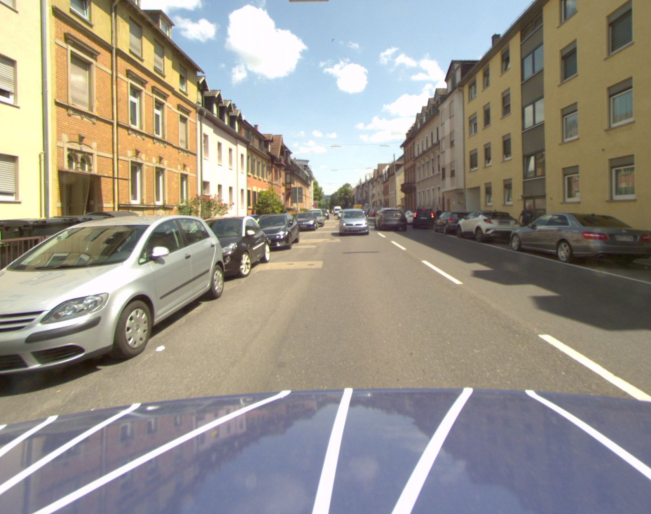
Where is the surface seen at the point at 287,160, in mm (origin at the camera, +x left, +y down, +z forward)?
(5174, -13351, 47889)

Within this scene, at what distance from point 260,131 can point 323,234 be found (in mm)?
18974

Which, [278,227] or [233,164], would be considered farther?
[233,164]

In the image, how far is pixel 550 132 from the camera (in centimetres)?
1600

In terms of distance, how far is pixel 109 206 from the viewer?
47.2 feet

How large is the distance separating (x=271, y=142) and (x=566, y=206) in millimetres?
34593

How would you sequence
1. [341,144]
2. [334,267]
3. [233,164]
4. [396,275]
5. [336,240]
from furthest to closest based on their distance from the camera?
[341,144] > [233,164] > [336,240] > [334,267] > [396,275]

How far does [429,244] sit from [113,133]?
1411cm

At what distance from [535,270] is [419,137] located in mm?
39126

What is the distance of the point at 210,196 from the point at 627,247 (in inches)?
740

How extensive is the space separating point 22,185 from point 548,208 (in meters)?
20.8

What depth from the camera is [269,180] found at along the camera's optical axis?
41855 millimetres

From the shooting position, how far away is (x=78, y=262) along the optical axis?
5.58 meters

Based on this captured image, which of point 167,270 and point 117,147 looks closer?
point 167,270

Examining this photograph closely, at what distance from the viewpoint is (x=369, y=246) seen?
15473 mm

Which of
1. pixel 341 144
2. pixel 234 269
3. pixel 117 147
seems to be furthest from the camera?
pixel 341 144

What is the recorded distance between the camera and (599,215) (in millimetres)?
13360

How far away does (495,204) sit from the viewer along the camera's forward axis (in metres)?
22.7

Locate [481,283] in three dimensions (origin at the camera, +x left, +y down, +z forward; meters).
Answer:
(-3.53, 0.59, 7.84)

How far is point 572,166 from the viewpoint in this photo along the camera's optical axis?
48.1 feet

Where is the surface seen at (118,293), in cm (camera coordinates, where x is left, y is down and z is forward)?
(222, 36, 407)

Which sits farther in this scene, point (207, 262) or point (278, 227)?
point (278, 227)

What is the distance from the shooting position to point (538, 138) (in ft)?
56.5
